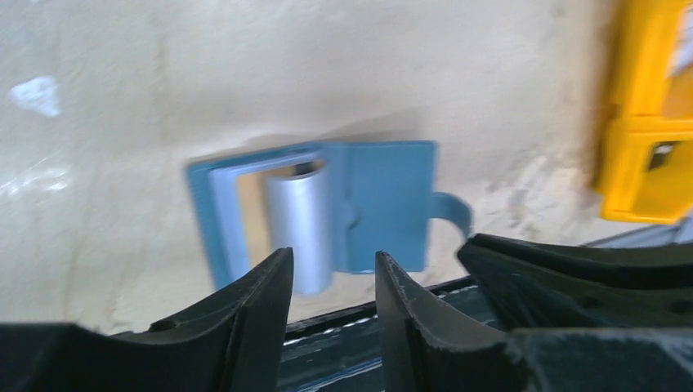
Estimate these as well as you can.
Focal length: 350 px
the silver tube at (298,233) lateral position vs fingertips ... Left: 1.0 in.
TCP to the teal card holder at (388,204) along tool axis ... 3.1 in.
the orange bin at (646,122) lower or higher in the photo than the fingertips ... Higher.
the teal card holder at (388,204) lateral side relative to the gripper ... Right.
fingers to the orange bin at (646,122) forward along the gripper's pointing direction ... 7.3 in.
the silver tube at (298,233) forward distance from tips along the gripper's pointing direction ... 2.0 in.
